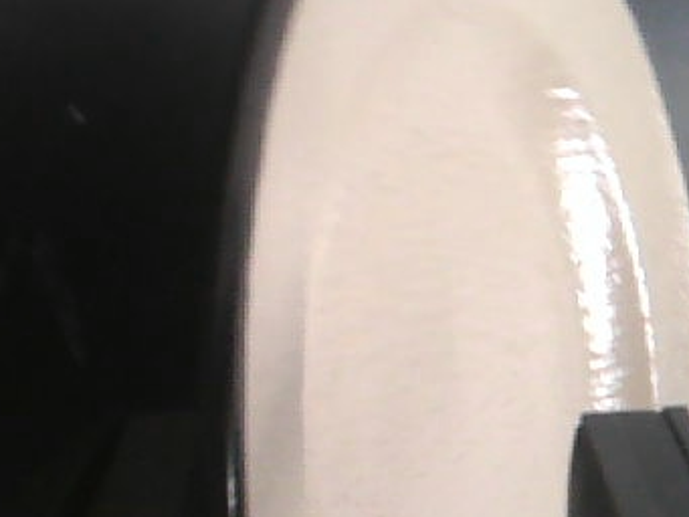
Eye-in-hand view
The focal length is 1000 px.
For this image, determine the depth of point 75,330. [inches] The camera is 6.1 in from point 75,330.
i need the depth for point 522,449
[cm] About 22.0 cm.
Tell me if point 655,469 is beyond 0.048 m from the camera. yep
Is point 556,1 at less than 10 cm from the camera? nope
